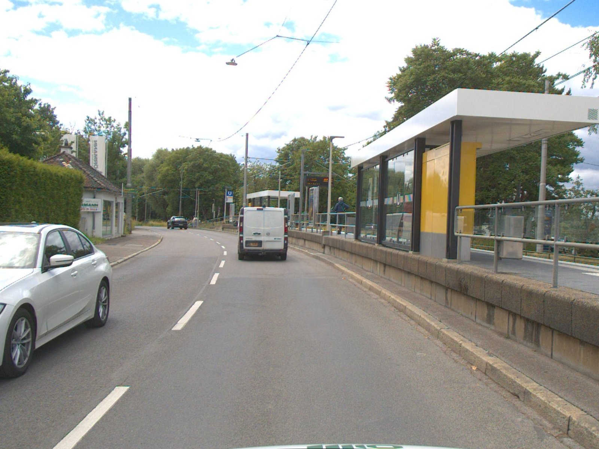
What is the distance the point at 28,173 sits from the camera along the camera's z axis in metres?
18.0

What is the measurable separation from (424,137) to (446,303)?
3.85 meters

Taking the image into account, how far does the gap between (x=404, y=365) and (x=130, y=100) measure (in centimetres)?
4396

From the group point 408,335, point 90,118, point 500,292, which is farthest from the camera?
point 90,118

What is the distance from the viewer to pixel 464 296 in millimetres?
9166

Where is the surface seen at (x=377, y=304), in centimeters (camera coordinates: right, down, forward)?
(147, 144, 1140)

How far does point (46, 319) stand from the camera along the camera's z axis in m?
6.62

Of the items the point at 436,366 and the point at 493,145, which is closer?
the point at 436,366

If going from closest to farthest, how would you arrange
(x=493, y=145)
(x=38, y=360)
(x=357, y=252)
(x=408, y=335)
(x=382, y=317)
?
(x=38, y=360) < (x=408, y=335) < (x=382, y=317) < (x=493, y=145) < (x=357, y=252)

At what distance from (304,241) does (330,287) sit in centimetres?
1754

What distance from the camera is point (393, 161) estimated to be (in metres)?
15.2

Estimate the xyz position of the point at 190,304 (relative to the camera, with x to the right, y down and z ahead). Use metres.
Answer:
(-1.99, 1.40, 11.17)

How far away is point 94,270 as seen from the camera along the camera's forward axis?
8.34 m

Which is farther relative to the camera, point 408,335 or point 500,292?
point 408,335

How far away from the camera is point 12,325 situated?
19.8 feet

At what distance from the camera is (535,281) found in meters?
7.00

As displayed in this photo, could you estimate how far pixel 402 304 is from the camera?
10.7 meters

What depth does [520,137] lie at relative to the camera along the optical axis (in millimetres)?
11875

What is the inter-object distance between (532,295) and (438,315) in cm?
266

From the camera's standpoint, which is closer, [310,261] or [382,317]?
[382,317]

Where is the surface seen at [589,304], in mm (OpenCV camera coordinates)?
(2594, 682, 5316)

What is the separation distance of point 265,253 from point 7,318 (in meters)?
16.2

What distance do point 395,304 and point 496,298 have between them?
12.3ft
